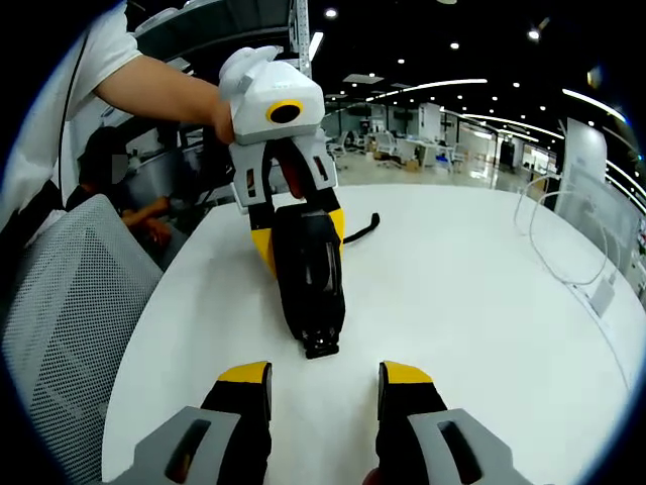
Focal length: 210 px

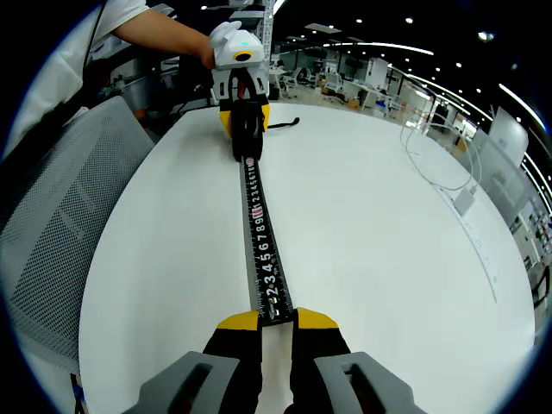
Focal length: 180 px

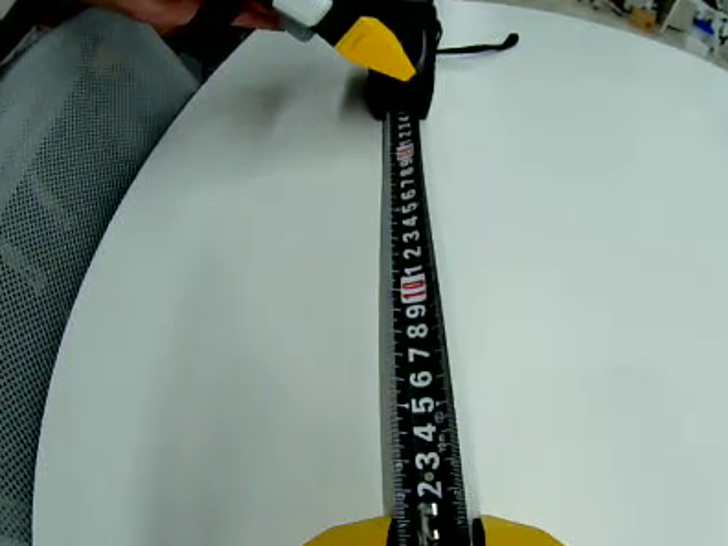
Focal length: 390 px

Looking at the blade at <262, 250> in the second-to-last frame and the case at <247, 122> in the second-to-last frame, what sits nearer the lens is the blade.
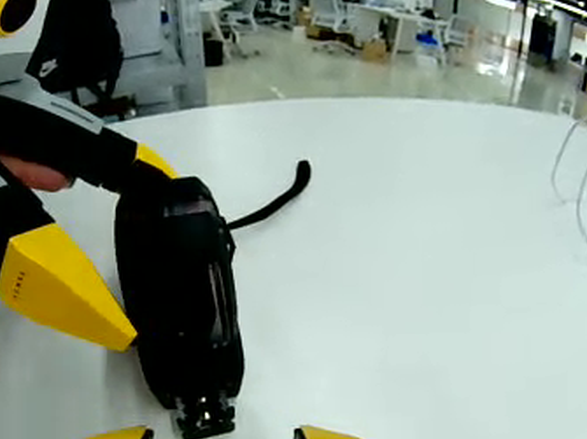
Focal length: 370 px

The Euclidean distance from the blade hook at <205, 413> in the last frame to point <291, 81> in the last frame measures 131.5 in.
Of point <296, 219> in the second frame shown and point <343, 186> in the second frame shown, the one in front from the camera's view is point <296, 219> in the second frame shown.
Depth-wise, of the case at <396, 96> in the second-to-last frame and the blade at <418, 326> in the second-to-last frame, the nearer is the blade.
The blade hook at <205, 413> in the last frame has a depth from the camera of 5.8 in.
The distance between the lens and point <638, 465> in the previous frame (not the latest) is 4.5 in.
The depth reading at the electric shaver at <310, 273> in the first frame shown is 5.5 in.
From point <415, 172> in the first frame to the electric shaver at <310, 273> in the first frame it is 173.5 in.
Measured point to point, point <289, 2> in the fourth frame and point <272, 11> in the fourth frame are 11.7 in apart.
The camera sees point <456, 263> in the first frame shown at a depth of 9.1 in.
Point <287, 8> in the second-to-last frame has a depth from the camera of 7.9 in.
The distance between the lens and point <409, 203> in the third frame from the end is 9.0 in.
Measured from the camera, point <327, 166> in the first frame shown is 7.7 in away.
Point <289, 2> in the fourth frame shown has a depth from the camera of 189.6 in.
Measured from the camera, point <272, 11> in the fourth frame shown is 191.7 in away.
